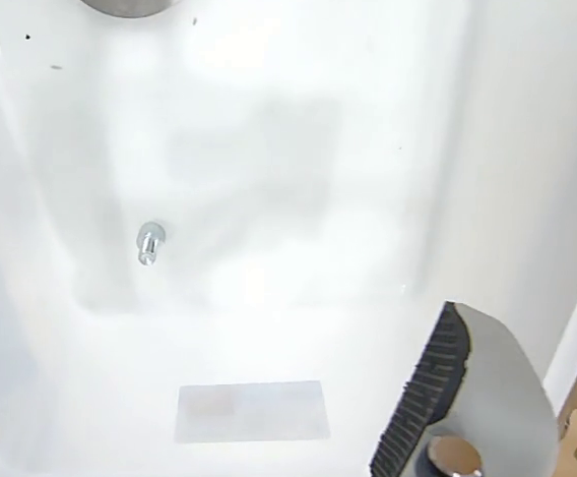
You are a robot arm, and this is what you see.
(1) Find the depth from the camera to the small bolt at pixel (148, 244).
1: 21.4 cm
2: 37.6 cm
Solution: 1
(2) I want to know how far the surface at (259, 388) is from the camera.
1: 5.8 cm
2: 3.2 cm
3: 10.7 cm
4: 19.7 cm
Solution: 4
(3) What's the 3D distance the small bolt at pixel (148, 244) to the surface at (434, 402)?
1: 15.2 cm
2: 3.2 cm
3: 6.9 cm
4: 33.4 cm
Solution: 1
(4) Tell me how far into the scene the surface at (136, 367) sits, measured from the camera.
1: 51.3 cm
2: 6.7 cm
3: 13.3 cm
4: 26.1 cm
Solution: 4
